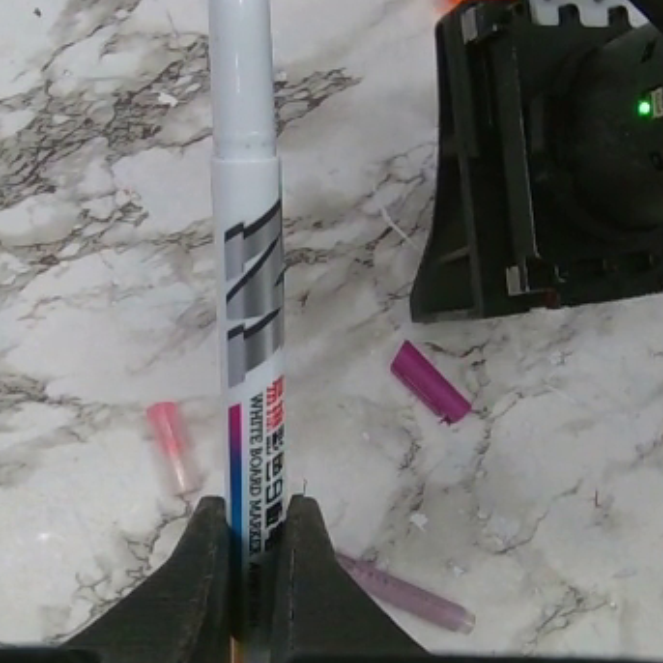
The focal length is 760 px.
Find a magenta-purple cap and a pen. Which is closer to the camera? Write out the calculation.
Magenta-purple cap: pixel (416, 372), depth ≈ 33.9 cm
Pen: pixel (248, 244), depth ≈ 11.2 cm
Comparison: 11.2 < 33.9
Answer: pen
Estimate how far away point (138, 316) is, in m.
0.33
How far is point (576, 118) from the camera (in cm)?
22.2
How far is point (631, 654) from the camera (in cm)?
33.8
